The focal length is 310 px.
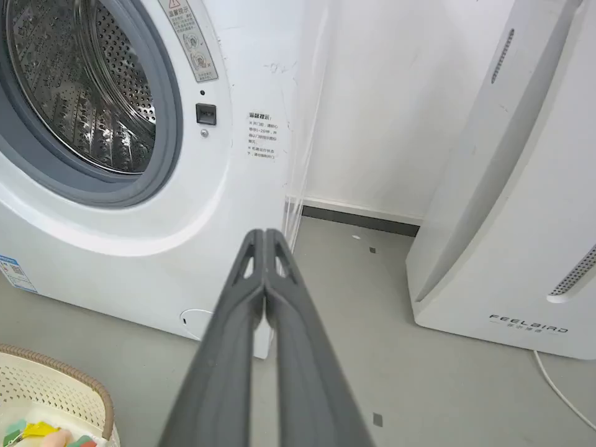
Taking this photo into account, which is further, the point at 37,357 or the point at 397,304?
the point at 397,304

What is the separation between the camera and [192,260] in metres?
0.443

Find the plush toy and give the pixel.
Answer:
(52, 438)

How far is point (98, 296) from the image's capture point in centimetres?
56.4

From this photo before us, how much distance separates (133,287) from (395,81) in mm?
716

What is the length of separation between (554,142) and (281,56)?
379mm

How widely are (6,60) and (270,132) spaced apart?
0.451 m

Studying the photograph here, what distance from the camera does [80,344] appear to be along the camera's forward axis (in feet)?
1.887

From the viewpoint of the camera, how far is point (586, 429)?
0.586 meters

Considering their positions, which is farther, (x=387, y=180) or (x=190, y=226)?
(x=387, y=180)

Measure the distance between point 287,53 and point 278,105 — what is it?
45 millimetres

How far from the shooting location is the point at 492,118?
51.0 cm

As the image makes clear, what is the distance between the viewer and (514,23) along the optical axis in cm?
48.1

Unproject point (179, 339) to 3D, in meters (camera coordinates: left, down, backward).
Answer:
(0.246, 0.242, -0.615)

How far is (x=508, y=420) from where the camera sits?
0.588m

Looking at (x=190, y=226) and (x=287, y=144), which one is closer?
(x=287, y=144)

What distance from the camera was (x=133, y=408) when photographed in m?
0.504

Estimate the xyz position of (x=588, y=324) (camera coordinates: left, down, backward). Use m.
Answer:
(-0.531, 0.185, -0.606)
